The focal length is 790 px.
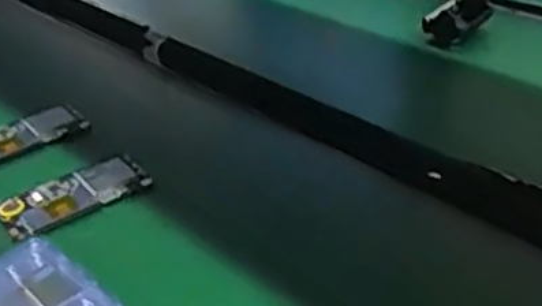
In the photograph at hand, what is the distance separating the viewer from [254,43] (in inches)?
63.01

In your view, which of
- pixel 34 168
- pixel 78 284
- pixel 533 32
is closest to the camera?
pixel 78 284

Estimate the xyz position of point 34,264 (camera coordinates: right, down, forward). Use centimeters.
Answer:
(-14.9, 7.0, 50.3)

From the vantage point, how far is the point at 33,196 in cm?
66.7

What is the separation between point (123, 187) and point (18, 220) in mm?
88

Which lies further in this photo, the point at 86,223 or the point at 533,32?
the point at 533,32

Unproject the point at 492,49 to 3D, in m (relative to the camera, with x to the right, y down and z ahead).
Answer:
(0.242, -0.113, 0.860)

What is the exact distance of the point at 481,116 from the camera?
0.88 metres

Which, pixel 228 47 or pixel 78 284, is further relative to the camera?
pixel 228 47

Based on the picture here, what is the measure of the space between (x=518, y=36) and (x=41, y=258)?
58.0 cm

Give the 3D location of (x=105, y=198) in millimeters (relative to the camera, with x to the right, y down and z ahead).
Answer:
(-136, 38, 655)

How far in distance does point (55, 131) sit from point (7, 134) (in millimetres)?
44

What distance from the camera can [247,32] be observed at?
160.1 centimetres

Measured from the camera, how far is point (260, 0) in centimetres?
151.8

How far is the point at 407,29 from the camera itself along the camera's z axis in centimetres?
93.7

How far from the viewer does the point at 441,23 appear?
2.800 feet

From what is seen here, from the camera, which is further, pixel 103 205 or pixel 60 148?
pixel 60 148

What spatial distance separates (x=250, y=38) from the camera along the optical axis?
160.3 centimetres

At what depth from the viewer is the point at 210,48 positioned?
64.77 inches

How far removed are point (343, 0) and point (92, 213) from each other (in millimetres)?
661

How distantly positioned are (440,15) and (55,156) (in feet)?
1.39

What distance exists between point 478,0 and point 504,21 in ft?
0.12

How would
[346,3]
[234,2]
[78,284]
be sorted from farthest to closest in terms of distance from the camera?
[234,2] > [346,3] > [78,284]
